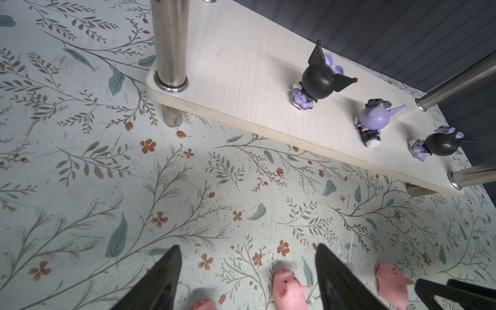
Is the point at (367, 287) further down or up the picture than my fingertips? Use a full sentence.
In the picture, the point at (367, 287) appears further down.
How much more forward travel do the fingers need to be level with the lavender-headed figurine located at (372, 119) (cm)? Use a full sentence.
Counting only the direction the gripper points, the lavender-headed figurine located at (372, 119) is ahead of the jaw tips by 15.8 centimetres.
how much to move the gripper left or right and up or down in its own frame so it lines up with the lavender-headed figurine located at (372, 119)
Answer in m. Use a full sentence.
To line the gripper up with the lavender-headed figurine located at (372, 119) in its own frame, it should move 0.165 metres to the right and 0.024 metres up.
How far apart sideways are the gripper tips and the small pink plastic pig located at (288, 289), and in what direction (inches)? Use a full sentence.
The lateral move that lines the hand up with the small pink plastic pig located at (288, 289) is 1.6 inches to the right.
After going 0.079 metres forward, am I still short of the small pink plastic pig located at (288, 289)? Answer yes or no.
No.
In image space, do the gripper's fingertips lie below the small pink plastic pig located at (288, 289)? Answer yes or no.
No.
